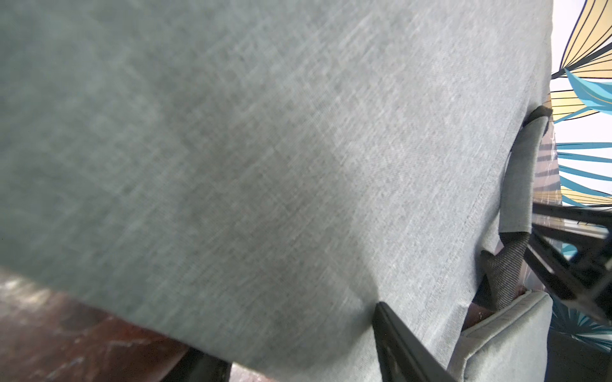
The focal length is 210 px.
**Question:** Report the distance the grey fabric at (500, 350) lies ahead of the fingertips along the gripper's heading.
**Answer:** 0.069 metres.

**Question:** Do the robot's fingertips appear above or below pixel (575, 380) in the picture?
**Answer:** Above.

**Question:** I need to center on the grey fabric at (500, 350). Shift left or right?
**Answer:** Right.

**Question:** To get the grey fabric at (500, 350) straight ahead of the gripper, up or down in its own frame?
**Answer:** Down.

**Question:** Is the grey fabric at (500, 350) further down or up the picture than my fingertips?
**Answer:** Down.

